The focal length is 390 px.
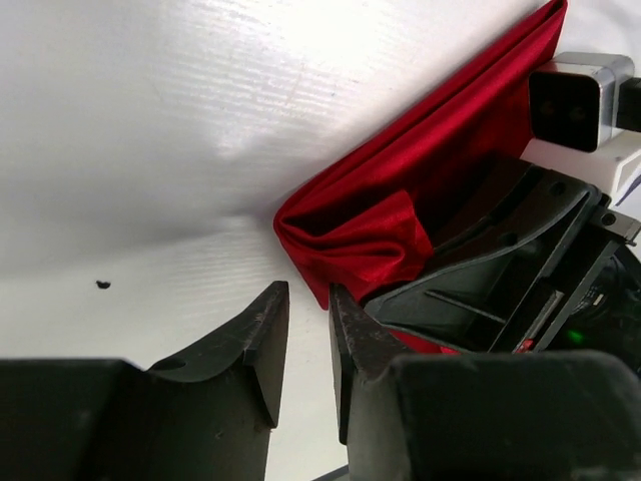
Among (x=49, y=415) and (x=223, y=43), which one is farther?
(x=223, y=43)

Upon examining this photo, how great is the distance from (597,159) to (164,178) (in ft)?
0.667

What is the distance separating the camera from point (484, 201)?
0.209 meters

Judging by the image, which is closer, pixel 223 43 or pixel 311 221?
pixel 223 43

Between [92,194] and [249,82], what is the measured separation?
0.217 ft

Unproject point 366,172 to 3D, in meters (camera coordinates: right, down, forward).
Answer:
(0.020, -0.034, 0.181)

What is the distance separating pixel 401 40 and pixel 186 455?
0.166m

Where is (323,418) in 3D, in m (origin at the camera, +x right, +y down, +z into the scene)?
(0.000, 0.128, 0.291)

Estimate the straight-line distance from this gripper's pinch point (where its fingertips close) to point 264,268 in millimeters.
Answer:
43

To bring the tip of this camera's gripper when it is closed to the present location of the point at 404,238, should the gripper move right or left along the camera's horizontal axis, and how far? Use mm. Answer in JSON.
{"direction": "right", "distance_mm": 41}

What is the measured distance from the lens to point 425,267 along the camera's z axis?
0.187 metres

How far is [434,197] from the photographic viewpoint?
0.219 m

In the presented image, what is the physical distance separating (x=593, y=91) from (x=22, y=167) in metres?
0.232

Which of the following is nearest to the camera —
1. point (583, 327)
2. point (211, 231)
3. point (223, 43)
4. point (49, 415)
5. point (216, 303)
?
point (49, 415)

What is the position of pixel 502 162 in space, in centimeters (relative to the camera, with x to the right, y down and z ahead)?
(9.9, -4.6, 21.6)

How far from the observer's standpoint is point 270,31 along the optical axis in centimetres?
13.4

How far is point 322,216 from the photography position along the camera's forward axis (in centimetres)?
18.2

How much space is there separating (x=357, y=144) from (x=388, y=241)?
0.047 metres

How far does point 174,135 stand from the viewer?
0.135 meters

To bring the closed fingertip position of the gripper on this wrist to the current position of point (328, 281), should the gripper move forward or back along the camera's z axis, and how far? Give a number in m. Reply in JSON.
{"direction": "forward", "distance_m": 0.027}

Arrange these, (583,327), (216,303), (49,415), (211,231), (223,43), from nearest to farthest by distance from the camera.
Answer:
(49,415) < (223,43) < (211,231) < (216,303) < (583,327)

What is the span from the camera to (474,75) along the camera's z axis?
0.191 m

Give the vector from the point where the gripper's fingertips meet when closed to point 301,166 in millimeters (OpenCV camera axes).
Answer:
(-3, -50, 19)

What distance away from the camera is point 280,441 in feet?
0.907

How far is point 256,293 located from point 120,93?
4.14 inches

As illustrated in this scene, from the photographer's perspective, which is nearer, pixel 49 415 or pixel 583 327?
pixel 49 415

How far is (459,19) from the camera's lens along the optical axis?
0.563 ft
